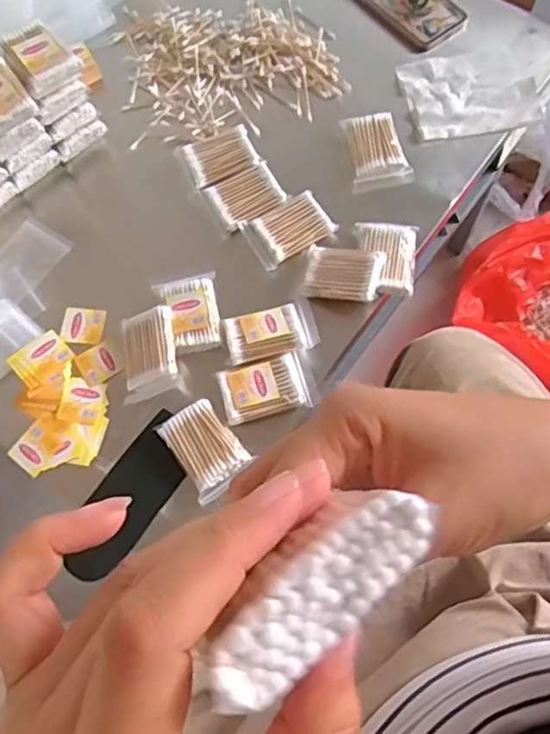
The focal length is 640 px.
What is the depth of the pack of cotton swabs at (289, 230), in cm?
67.9
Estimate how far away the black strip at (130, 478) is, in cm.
58.7
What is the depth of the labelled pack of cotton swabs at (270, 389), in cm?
61.7
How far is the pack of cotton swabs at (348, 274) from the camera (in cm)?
64.6
